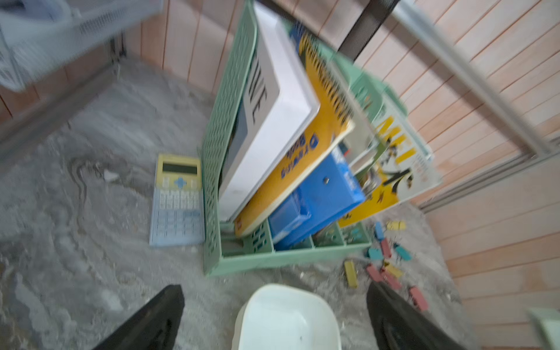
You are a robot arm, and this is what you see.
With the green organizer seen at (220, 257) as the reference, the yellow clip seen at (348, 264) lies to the right in the picture.
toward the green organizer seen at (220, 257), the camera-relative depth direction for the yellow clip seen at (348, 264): closer
